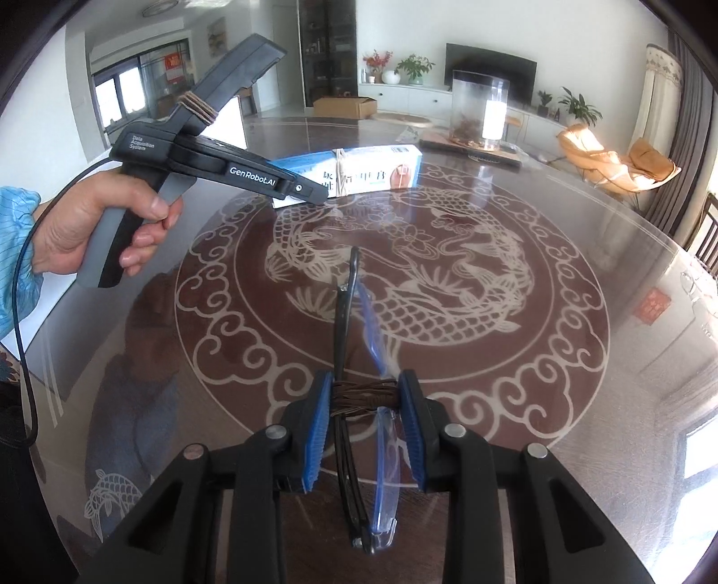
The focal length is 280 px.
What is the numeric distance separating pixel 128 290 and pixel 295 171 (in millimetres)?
184

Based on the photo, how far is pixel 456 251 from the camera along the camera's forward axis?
0.193 meters

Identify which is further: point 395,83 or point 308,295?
point 395,83

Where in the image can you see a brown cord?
(363, 395)

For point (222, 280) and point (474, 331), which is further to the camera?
point (222, 280)

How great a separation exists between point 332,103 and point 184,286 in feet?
9.993

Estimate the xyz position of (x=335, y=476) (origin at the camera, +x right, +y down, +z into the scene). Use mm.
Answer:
(-12, 72, 103)

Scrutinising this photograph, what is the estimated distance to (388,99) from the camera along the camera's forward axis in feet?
7.563

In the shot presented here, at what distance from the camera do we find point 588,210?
26.2 cm

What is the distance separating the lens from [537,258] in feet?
0.626

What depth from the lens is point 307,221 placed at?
0.221 metres

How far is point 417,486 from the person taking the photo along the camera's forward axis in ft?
0.325

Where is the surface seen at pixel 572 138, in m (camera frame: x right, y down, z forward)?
(1.438, -1.170, 1.215)

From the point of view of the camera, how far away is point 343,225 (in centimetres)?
21.5

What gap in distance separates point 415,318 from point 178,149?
17.3cm

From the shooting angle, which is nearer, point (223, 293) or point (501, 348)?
point (501, 348)

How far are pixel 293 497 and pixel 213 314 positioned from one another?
0.121m

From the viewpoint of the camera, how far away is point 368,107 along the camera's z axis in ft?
7.540
